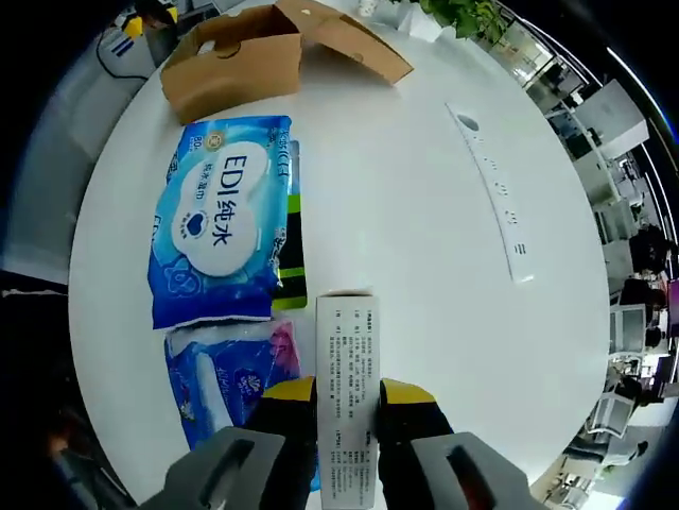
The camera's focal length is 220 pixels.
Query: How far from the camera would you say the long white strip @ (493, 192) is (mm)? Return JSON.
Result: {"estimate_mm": 234}
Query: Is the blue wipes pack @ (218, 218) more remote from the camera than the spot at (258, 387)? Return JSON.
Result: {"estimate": true}
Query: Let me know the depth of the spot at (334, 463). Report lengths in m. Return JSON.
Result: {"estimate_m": 0.075}
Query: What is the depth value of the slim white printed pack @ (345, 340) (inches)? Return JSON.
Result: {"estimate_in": 3.6}
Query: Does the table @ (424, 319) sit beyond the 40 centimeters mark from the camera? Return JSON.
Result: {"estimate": false}
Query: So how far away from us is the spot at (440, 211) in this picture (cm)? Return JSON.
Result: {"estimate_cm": 20.7}
